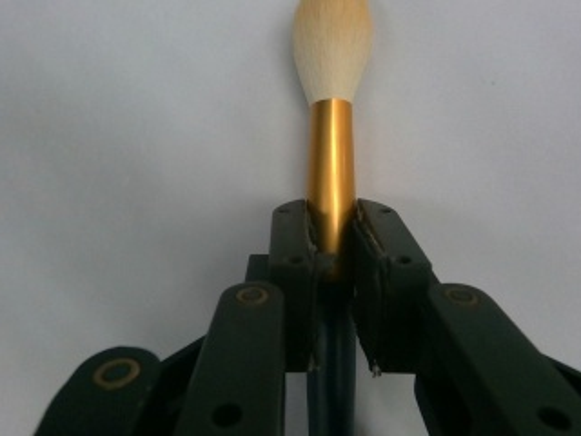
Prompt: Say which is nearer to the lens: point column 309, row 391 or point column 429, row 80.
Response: Point column 309, row 391.

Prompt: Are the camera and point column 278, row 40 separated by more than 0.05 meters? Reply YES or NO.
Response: YES.

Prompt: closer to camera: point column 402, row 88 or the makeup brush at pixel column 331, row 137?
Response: The makeup brush at pixel column 331, row 137.

